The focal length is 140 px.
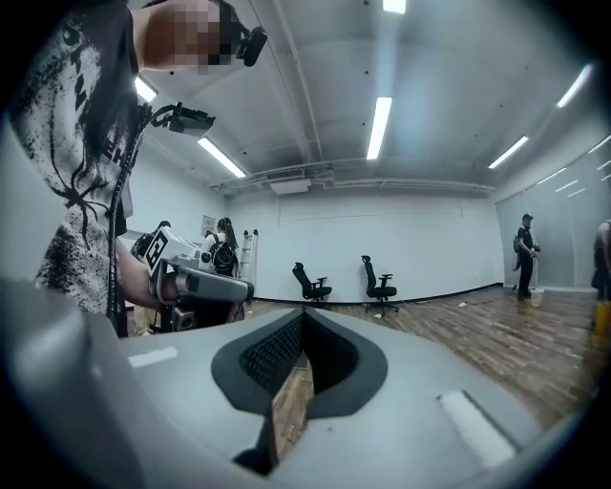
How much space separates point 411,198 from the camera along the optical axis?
3164 millimetres

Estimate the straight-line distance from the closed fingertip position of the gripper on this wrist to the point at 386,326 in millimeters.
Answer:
2589

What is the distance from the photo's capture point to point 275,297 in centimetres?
353.5

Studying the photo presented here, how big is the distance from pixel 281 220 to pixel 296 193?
855 mm

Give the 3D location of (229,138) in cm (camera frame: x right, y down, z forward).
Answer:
(-152.7, -204.0, 240.7)

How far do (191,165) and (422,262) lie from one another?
19.726 feet

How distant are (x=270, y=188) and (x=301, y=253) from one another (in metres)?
2.086

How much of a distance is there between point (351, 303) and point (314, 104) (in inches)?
161.39

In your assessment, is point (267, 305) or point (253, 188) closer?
point (267, 305)

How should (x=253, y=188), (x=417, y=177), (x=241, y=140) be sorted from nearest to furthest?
1. (x=241, y=140)
2. (x=417, y=177)
3. (x=253, y=188)

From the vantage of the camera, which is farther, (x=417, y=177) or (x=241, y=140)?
(x=417, y=177)

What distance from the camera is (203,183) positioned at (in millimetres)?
3308

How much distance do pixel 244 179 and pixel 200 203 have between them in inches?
52.97

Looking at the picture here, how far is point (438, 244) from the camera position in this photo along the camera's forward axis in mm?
2828

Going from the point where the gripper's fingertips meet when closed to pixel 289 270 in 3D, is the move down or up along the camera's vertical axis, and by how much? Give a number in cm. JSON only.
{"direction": "down", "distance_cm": 75.3}

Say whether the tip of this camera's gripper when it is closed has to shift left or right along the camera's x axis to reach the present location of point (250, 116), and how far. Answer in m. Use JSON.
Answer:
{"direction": "left", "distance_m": 0.950}

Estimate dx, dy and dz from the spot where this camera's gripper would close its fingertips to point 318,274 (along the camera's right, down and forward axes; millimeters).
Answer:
(343, 810, 3295)

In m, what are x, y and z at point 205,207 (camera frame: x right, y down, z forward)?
(-2.678, -0.843, 3.431)

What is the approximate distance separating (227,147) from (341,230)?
323.4 cm

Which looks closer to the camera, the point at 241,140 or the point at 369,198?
the point at 241,140

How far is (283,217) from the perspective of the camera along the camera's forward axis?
3.839 m

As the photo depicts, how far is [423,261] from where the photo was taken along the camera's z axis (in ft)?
9.435

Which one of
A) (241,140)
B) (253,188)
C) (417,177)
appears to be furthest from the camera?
(253,188)

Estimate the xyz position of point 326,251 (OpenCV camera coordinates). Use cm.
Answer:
(52.3, 31.1, 344.9)

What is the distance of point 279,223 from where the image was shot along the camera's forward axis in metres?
3.837

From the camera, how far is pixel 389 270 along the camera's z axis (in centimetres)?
304.0

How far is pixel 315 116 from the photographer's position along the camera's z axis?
218.2 cm
